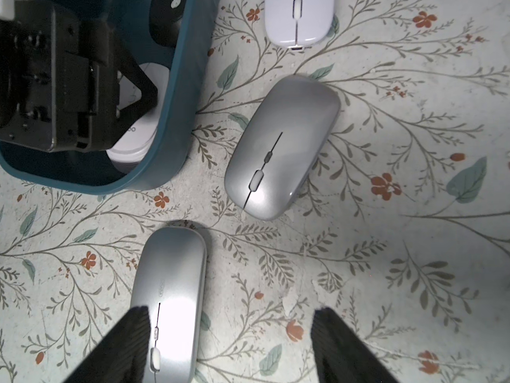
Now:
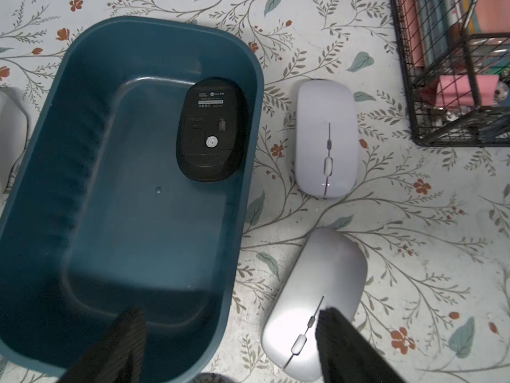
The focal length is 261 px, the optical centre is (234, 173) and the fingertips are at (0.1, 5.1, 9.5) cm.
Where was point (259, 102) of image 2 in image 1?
out of view
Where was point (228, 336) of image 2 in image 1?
[198, 189]
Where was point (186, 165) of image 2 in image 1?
[156, 31]
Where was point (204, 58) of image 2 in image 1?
out of view
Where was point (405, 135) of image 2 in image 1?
out of view
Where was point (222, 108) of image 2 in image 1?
out of view
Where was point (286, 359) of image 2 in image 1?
[244, 198]
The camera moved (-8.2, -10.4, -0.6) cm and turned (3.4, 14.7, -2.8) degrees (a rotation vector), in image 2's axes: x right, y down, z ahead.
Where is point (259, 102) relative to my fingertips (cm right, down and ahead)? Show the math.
Match in image 1: out of view, so can't triangulate
Depth: about 19.8 cm
Right of the camera: about 1.9 cm
Down from the camera: about -5.0 cm
From the fingertips = (right, down, depth) - fingertips = (1.9, -5.0, 19.8) - (0.1, 5.1, 9.5) = (1.8, -10.1, 10.3) cm
Between the fingers? no
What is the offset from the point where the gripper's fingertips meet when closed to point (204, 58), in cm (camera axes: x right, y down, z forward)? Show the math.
Match in image 1: out of view, so can't triangulate
Depth: about 23.8 cm
Right of the camera: about -2.7 cm
Down from the camera: about -9.8 cm
From the fingertips = (right, down, depth) - fingertips = (-2.7, -9.8, 23.8) - (0.1, 5.1, 9.5) = (-2.8, -14.9, 14.3) cm
Between the fingers? no
